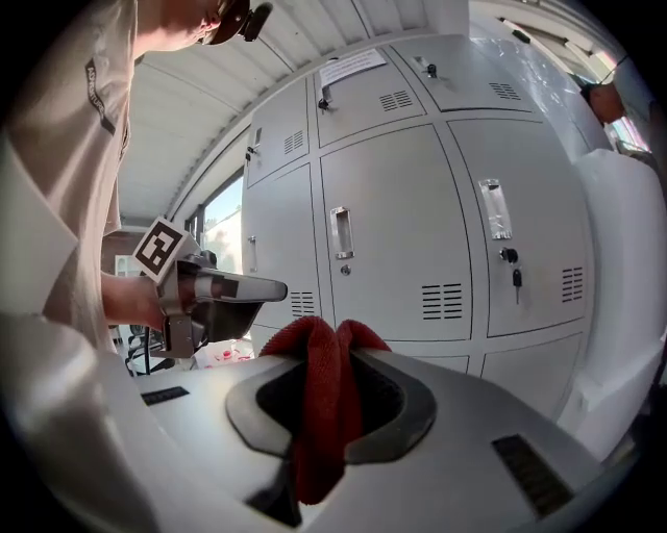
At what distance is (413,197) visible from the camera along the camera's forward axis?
0.837 ft

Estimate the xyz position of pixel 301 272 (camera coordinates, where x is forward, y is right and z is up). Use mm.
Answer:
(365, -78, -10)

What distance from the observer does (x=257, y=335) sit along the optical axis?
44.8 centimetres

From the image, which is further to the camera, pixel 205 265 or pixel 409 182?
pixel 409 182

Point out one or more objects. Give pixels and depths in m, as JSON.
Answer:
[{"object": "red cloth", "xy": [318, 385], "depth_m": 0.073}]

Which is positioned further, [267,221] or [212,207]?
[212,207]

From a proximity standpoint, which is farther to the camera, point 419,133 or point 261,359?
point 419,133

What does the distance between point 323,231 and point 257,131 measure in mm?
541

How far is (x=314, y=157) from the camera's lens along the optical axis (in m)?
0.348

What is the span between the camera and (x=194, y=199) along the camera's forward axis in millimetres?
2121

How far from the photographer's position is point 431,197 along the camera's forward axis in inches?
9.45

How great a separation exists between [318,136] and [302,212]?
0.707ft

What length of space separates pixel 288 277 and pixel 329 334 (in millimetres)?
315

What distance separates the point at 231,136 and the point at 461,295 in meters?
2.323

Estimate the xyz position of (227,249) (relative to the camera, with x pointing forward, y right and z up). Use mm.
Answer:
(1919, -1473, 255)

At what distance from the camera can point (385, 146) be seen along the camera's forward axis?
0.271 m

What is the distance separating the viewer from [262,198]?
430 millimetres

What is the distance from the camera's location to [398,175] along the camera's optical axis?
264 millimetres
